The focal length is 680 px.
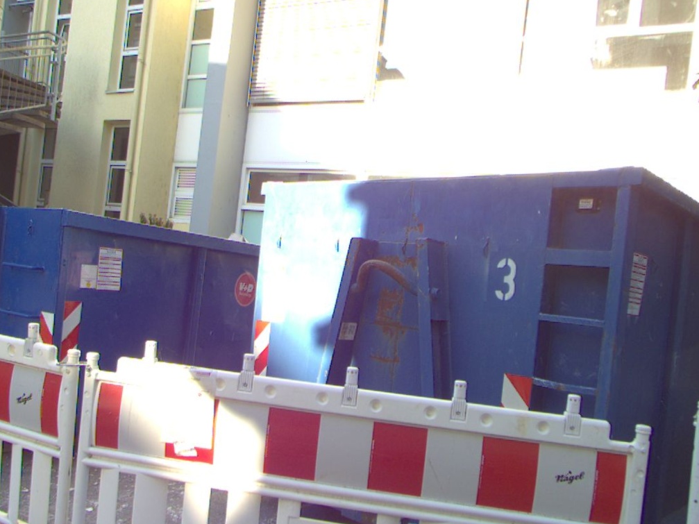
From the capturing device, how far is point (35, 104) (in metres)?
11.3

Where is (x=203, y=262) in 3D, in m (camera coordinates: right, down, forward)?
(-1.19, 0.00, 5.50)

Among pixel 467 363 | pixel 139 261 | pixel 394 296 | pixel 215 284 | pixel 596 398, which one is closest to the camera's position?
pixel 596 398

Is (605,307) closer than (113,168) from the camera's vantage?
Yes

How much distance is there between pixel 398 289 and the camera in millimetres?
3874

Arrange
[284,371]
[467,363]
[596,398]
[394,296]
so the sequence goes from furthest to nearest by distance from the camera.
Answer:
[284,371] > [394,296] > [467,363] > [596,398]

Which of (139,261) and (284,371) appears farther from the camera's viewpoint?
(139,261)

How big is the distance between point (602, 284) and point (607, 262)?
18 cm

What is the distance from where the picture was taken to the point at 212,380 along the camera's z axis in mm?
5745

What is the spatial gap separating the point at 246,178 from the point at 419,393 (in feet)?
30.1

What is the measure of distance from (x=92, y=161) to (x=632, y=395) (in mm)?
11333

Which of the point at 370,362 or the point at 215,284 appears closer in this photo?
the point at 370,362

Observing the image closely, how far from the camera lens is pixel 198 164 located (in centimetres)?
1273

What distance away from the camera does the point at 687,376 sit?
4.17m

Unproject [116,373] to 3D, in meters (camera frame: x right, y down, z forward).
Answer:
(-1.70, 0.78, 4.86)

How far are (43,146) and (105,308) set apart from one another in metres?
10.3

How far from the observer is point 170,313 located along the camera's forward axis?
5272 millimetres

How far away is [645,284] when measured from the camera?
3484mm

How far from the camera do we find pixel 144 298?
5027 mm

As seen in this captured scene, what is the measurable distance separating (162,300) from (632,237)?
338cm

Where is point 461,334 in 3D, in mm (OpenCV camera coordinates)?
(582, 368, 3623)

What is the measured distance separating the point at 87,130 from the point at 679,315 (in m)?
11.5

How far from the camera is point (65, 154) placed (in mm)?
12978
